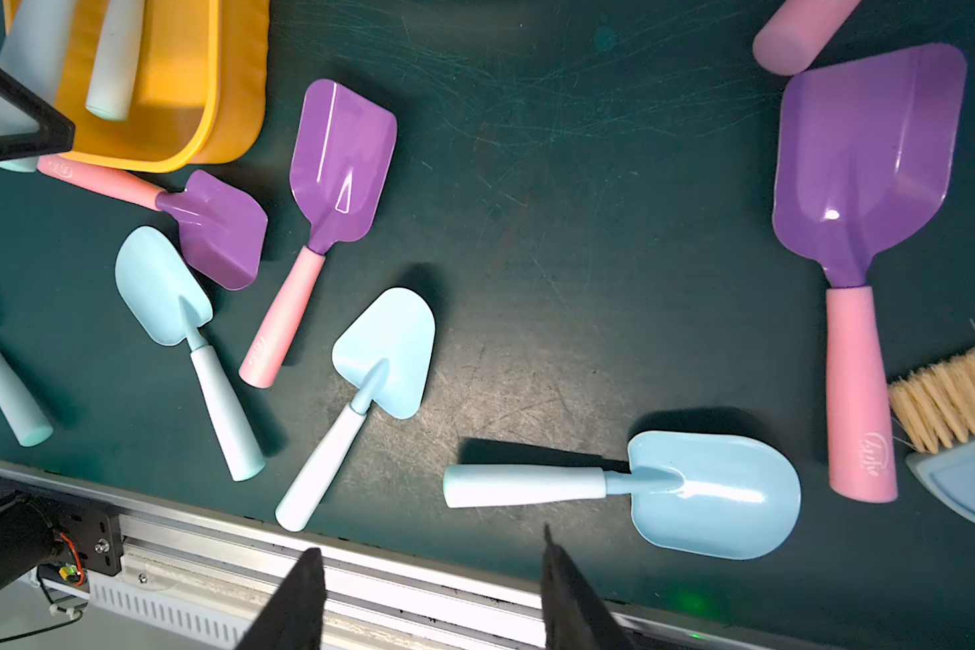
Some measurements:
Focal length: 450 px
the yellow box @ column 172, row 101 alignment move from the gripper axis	Left: 188 millimeters / up: 80 millimeters
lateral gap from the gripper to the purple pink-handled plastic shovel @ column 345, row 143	Left: 52 millimeters
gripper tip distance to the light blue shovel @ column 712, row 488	242 millimeters
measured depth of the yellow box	330 millimeters
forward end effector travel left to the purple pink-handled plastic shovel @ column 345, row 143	243 millimeters
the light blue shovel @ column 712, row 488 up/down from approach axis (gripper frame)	Down: 109 millimeters
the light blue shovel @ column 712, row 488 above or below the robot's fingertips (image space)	Above
